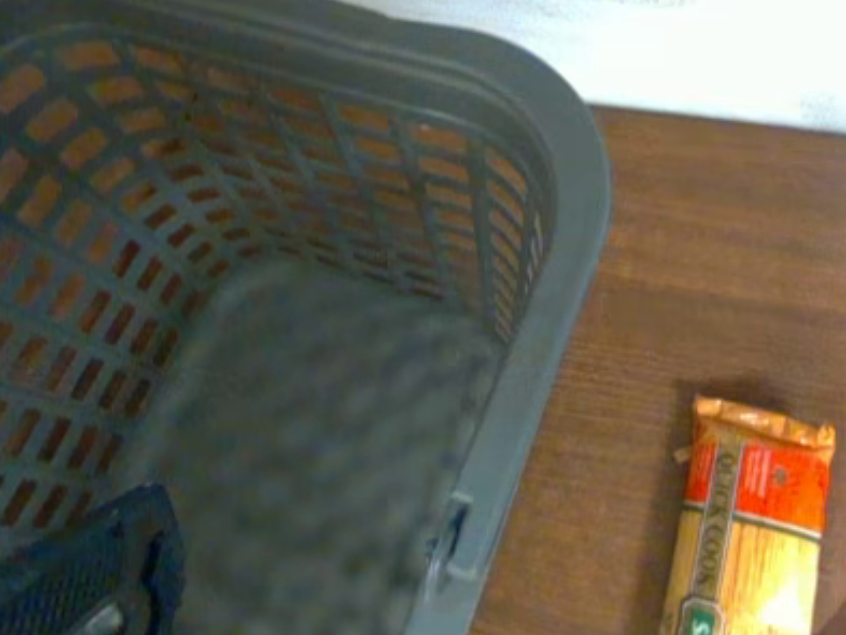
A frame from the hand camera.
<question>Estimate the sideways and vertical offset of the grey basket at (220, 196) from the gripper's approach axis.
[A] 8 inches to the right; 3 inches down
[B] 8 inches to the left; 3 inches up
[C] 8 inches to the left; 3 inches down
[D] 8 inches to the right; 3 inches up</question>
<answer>[C]</answer>
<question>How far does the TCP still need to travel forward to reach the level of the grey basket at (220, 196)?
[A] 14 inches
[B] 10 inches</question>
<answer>[A]</answer>
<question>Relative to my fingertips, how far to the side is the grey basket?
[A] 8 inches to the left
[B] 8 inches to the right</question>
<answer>[A]</answer>
